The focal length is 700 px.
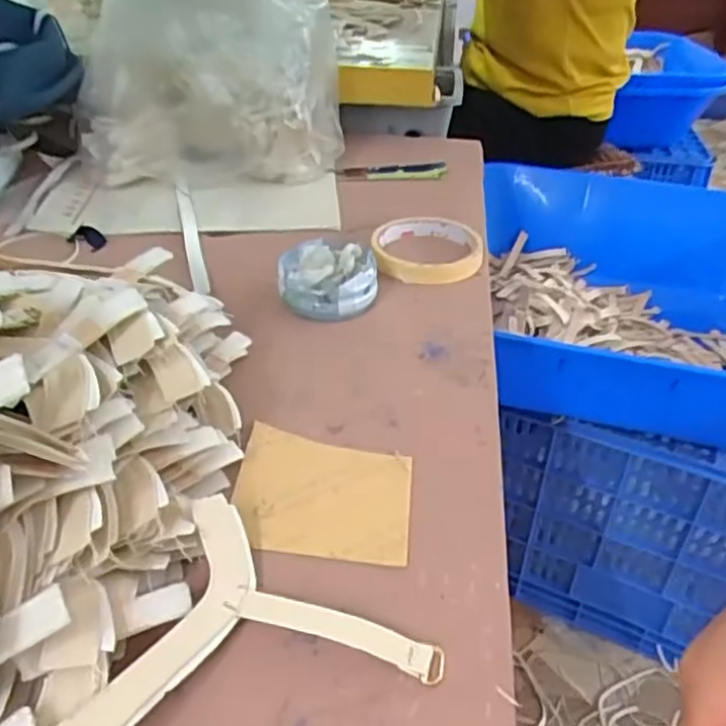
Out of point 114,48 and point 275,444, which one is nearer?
point 275,444

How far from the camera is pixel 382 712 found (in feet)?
0.900

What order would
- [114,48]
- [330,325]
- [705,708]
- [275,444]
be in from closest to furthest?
[705,708]
[275,444]
[330,325]
[114,48]

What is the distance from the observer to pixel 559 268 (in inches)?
45.04

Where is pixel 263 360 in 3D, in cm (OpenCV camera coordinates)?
(-6.4, -0.2, 45.3)

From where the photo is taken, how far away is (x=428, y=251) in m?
0.602

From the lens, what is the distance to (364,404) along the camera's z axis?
42.3 centimetres

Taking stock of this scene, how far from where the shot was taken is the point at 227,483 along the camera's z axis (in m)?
0.364

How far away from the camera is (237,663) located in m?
0.287

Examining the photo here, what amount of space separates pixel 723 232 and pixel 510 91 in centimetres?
39.5

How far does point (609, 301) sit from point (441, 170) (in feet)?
1.779

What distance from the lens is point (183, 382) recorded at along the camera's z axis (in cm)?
33.5

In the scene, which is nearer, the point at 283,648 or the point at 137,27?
the point at 283,648

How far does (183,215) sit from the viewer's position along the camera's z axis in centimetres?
61.8

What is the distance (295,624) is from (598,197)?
102.8cm

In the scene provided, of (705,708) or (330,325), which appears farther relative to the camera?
(330,325)

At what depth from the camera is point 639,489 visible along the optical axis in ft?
3.018

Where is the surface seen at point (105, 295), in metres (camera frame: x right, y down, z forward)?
(-0.127, -0.033, 0.348)

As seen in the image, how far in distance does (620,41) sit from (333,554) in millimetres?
1037

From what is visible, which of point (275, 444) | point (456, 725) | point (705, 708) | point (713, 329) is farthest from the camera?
point (713, 329)

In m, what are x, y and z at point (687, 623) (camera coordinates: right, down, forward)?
(0.453, 0.364, 0.983)

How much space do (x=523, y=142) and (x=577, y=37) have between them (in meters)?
0.170

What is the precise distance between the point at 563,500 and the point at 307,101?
65.3 centimetres
